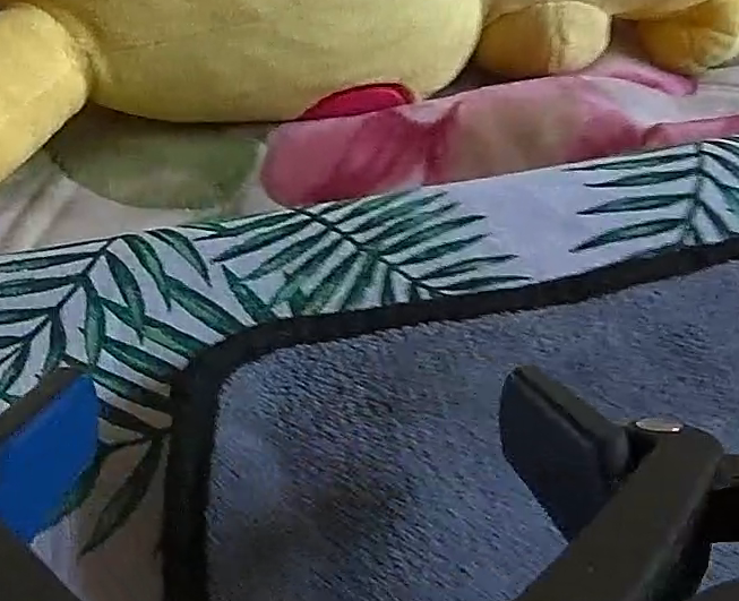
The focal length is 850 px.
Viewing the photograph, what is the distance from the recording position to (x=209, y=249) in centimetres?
24.8

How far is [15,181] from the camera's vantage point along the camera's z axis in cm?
29.4

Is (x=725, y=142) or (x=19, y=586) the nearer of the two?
(x=19, y=586)

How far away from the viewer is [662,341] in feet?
0.673

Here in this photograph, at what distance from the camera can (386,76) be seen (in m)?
0.322

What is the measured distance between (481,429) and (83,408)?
0.091 meters

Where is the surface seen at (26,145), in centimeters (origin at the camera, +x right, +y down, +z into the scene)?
(-11.9, -5.2, 27.3)

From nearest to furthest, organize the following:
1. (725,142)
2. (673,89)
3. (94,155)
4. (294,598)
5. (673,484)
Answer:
(673,484) → (294,598) → (725,142) → (94,155) → (673,89)

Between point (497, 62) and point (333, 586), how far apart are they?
10.21 inches

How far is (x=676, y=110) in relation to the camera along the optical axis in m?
0.337

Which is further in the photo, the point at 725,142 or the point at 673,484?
the point at 725,142

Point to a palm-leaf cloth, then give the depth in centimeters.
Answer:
(298, 265), 24.2 centimeters

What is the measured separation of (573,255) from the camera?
242 millimetres

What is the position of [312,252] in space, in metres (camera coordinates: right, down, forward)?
(-0.016, -0.014, 0.245)

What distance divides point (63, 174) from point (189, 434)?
0.488 feet

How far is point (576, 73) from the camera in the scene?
36.3 cm

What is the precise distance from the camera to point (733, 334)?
20.5 centimetres

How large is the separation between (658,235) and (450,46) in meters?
0.132
